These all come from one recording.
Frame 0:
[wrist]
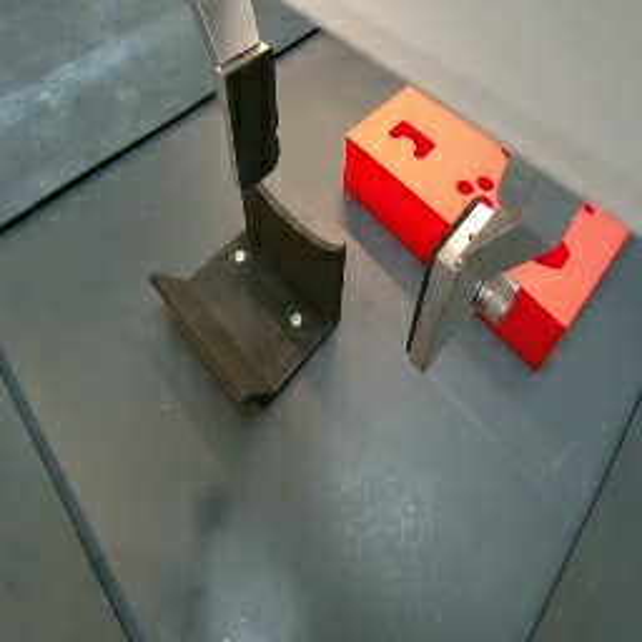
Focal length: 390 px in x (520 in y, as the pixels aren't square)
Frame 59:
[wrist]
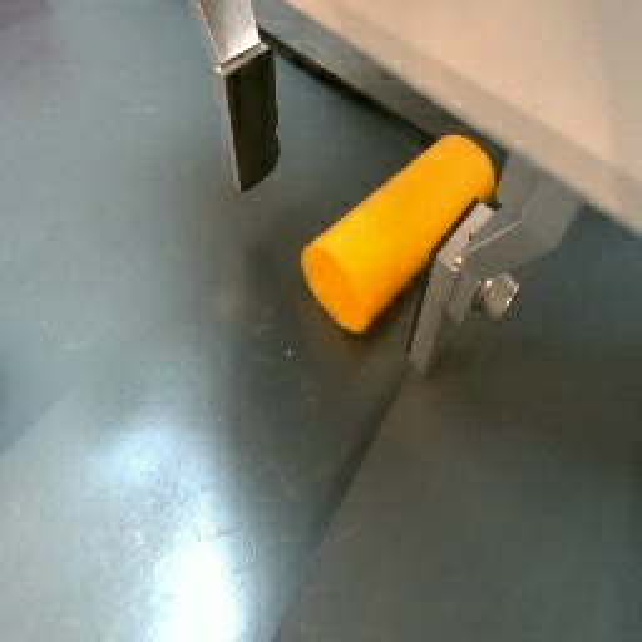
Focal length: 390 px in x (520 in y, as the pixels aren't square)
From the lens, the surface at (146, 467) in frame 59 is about 0.125m away.
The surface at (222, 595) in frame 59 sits 0.111m from the camera.
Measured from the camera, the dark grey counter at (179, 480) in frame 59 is 0.125m away.
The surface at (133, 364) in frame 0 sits 0.325m from the camera.
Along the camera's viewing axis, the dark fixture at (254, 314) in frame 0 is 0.339m out.
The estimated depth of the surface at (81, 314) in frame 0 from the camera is 0.346m.
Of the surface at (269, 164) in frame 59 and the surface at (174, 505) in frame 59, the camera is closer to the surface at (174, 505) in frame 59.
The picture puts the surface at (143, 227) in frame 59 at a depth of 0.173m.
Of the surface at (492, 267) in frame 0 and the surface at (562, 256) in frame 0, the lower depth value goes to the surface at (492, 267) in frame 0.
